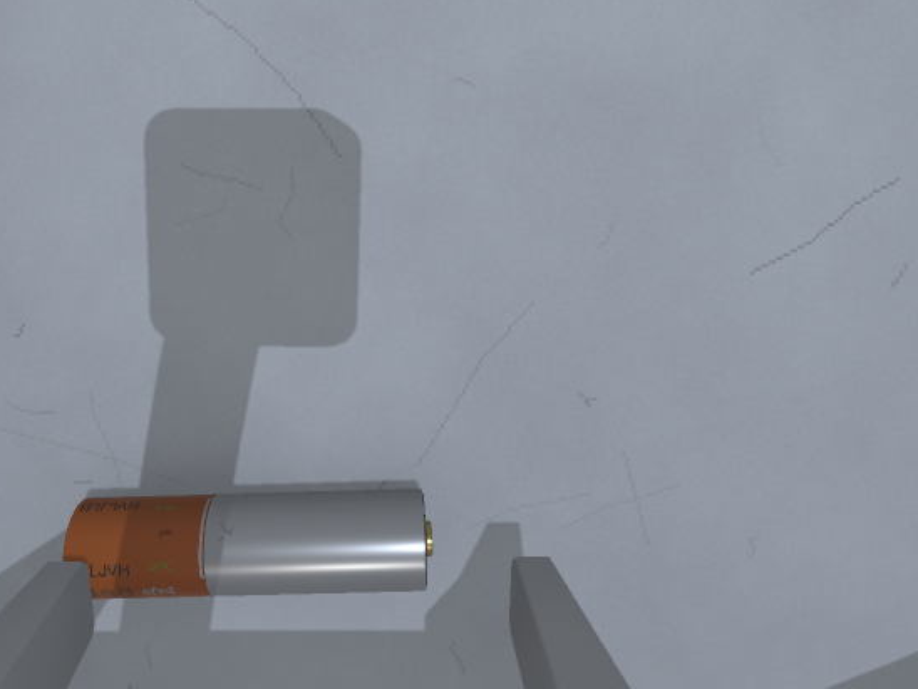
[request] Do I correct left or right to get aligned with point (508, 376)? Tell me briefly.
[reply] Right for point (508, 376).
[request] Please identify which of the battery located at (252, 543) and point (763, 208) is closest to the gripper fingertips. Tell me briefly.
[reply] I'd say the battery located at (252, 543).
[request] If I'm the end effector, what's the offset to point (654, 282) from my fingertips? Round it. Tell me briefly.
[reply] Approximately 7 centimeters to the right, 5 centimeters up and 2 centimeters forward.
